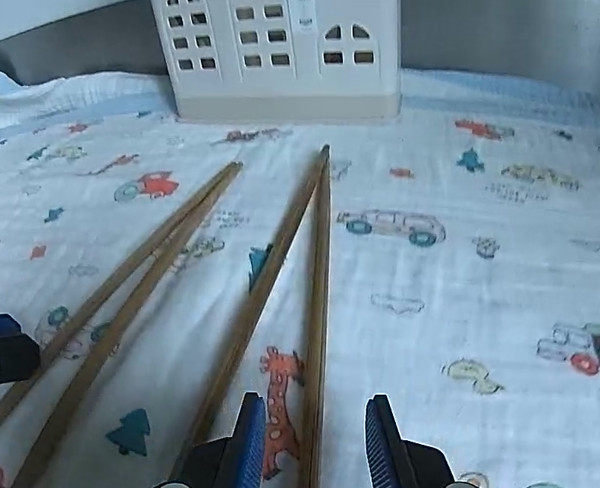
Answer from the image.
How far does the spot at (182, 244) lie from the point of view of this shot? Give it in cm.
Answer:
23.9 cm
Range to the white utensil holder @ (281, 32)? Give it in cm.
Answer:
31.9 cm
For this image, determine the depth of the spot at (444, 241). Give it in cm.
Answer:
22.3 cm
Estimate how far from the lens the spot at (171, 187) is. Give it in cm.
Answer:
29.4 cm
Does the camera see the spot at (533, 26) at a greater distance than the spot at (48, 103)?
Answer:
No
What distance is the spot at (340, 436) from the camera at? Give it in cm.
Answer:
14.5 cm
I'd like the distance from the camera to the spot at (163, 30). Give it in cm.
Answer:
34.5 cm
